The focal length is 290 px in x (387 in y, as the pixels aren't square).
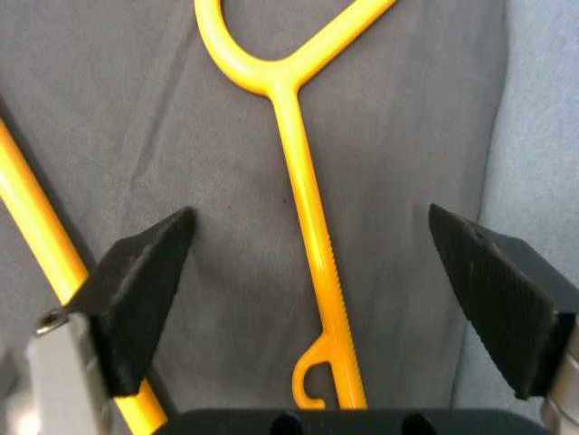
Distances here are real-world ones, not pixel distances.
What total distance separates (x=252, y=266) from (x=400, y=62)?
4.28 inches

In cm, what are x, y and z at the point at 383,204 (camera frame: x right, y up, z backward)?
(5.0, 0.6, -15.3)

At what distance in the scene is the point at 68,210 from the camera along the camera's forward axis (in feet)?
0.42

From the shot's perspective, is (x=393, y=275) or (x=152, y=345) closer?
(x=152, y=345)

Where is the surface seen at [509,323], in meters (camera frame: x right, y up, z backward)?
(0.062, -0.022, -0.080)

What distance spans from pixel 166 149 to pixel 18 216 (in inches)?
2.39

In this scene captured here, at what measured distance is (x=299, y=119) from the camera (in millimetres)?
138

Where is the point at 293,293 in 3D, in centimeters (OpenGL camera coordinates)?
(0.3, -2.7, -14.6)

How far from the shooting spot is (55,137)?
12.5 centimetres

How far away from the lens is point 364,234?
152mm

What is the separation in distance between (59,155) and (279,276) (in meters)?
0.10

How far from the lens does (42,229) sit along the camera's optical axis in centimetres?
11.9

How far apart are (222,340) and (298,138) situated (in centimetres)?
8.1

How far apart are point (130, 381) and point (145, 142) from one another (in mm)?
84

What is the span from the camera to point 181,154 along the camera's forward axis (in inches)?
5.37

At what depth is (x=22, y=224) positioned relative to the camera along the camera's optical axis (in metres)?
0.12

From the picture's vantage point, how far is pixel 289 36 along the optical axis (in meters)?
0.14

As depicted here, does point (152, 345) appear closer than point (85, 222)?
Yes

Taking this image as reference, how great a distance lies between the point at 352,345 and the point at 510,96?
0.13 metres

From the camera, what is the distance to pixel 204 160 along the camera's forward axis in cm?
13.8
